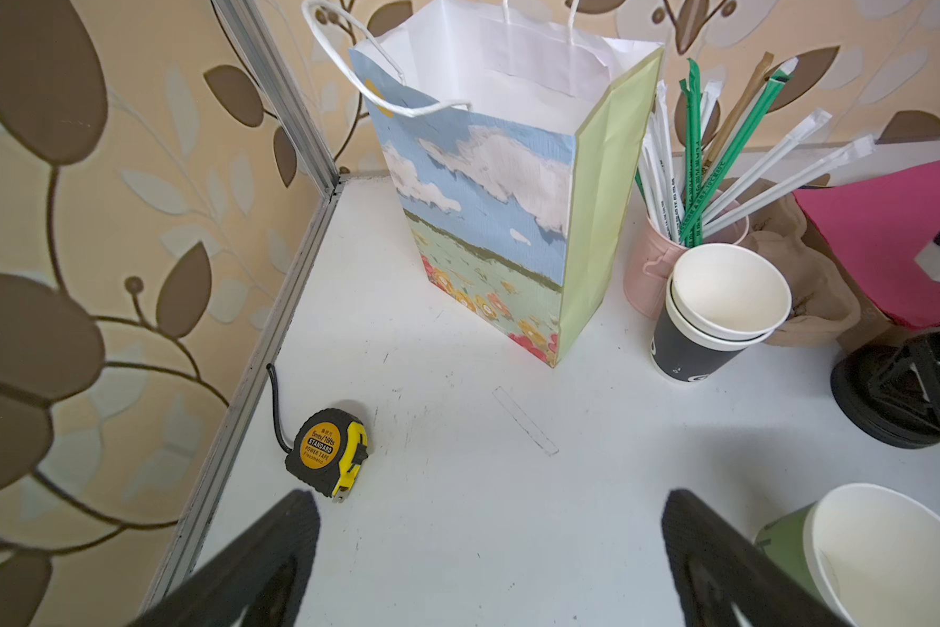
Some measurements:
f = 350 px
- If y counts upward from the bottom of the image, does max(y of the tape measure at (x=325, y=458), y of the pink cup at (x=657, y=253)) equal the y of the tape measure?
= no
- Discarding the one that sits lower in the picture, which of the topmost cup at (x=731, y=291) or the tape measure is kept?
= the topmost cup
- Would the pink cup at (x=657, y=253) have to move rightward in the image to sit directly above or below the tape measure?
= no
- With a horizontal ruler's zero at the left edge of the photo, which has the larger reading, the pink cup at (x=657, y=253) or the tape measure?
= the pink cup
